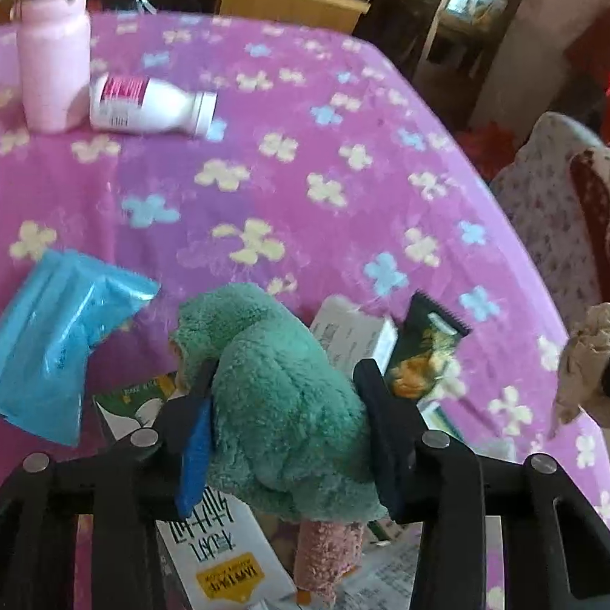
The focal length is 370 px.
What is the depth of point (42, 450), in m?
0.15
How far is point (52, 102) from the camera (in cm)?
25.0
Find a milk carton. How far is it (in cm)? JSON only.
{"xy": [216, 564], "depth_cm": 11.9}
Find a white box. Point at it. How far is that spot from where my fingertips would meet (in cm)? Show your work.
Where the fingertips would meet: at (288, 377), depth ≈ 13.1 cm
White box: at (349, 333), depth ≈ 21.5 cm
Forward = object depth − fingertip depth = 21.5 − 13.1 = 8.4 cm
Right of the fingertips ≈ 3.5 cm
Down from the fingertips ≈ -0.4 cm
Straight-line distance = √(forward² + right² + down²) = √(8.4² + 3.5² + (-0.4)²) = 9.1 cm
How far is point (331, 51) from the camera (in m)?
0.53
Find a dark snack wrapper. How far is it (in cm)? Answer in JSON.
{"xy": [428, 351], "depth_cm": 22.4}
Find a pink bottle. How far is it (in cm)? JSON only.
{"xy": [52, 60], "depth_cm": 21.9}
